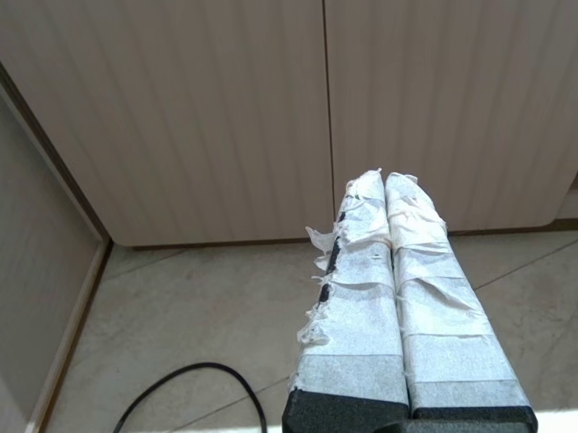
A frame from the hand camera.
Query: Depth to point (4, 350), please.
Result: 73.8 centimetres
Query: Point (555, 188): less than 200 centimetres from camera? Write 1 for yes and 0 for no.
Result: 1
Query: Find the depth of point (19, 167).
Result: 78.1 centimetres
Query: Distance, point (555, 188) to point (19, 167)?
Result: 89.4 centimetres
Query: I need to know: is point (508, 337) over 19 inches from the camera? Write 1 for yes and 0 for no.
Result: 1
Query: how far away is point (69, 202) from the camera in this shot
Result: 90.1 centimetres
